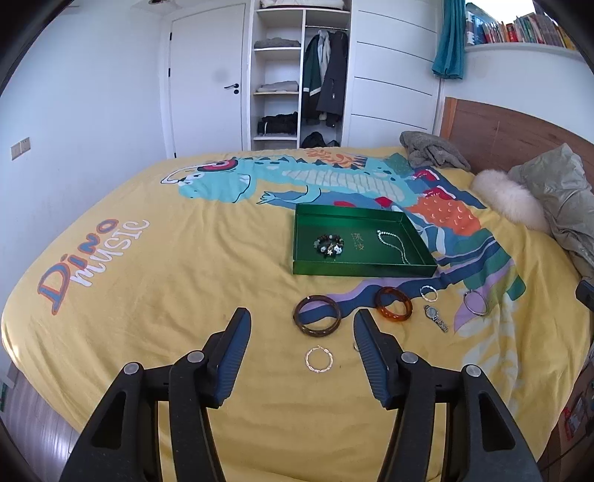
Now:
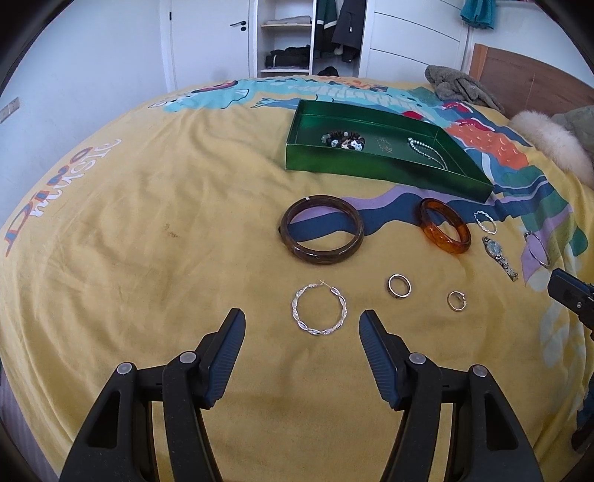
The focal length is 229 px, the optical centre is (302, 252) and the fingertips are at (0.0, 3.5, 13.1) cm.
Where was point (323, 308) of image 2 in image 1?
[321, 359]
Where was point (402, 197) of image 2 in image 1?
[366, 288]
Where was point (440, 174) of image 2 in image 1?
[396, 266]
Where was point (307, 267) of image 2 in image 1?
[311, 339]
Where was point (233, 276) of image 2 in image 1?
[272, 346]
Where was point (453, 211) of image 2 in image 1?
[401, 293]
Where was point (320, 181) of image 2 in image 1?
[314, 282]
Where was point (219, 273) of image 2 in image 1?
[264, 345]
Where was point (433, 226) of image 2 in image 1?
[383, 308]
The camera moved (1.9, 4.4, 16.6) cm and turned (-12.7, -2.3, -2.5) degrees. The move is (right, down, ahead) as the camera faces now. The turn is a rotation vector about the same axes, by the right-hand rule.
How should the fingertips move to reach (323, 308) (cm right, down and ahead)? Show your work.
Same point in image 1: (321, 359)
Lens distortion: small
Without the rotation = (321, 359) rotated by (12.7, 2.3, 2.5) degrees = (325, 303)
Disparity in y = 303 − 308 = -5 px, too small to triangulate
Estimated depth ≈ 15.9 cm
Right of the camera = (x − centre x) × depth ÷ focal length = (323 − 302) × 15.9 ÷ 229 = 1.5 cm
Down from the camera = (y − centre y) × depth ÷ focal length = (308 − 252) × 15.9 ÷ 229 = 3.9 cm
Offset = (right, down, depth) − fingertips = (1.5, 3.9, 15.9) − (0.0, 3.5, 13.1) = (1.5, 0.4, 2.8) cm
Is that point where the fingertips would close? no
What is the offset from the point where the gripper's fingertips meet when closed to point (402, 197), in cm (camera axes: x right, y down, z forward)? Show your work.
Same point in image 1: (366, 288)
Lens distortion: too large to triangulate
Estimated depth ≈ 23.3 cm
Right of the camera ≈ 11.2 cm
Down from the camera ≈ -6.2 cm
Offset = (right, down, depth) − fingertips = (11.2, -6.2, 23.3) − (0.0, 3.5, 13.1) = (11.2, -9.7, 10.2) cm
Is that point where the fingertips would close? no
